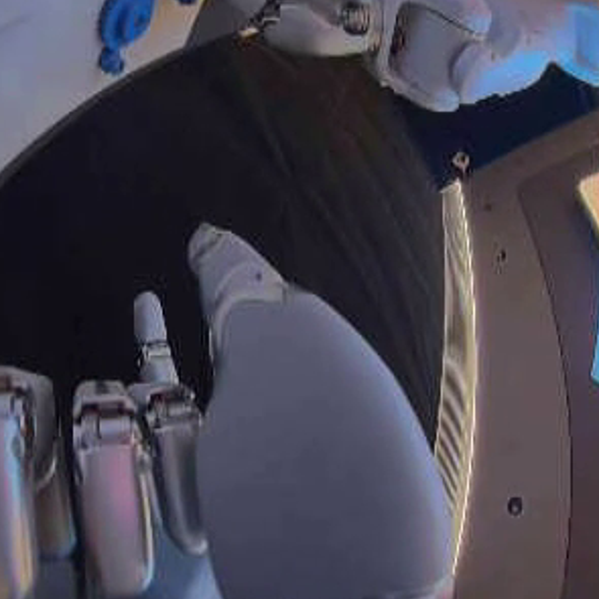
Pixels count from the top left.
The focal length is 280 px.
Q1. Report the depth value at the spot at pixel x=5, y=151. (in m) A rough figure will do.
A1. 0.13 m

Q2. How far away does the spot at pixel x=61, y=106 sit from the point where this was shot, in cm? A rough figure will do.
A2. 17 cm

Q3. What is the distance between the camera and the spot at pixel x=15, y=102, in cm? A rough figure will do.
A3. 11 cm

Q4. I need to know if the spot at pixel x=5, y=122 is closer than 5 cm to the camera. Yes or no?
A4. no

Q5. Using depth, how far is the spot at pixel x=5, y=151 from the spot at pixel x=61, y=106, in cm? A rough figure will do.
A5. 6 cm

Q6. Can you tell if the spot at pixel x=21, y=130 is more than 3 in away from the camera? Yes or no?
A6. yes

